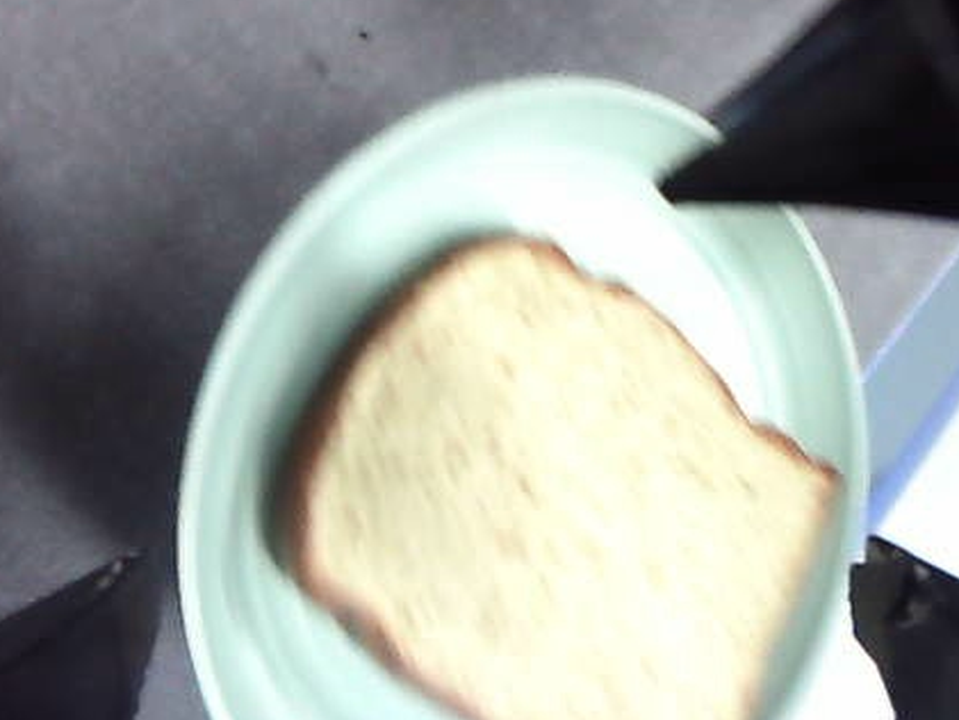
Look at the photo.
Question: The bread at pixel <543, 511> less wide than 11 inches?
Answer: Yes

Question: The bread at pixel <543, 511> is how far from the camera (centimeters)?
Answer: 22.3 centimeters from the camera.

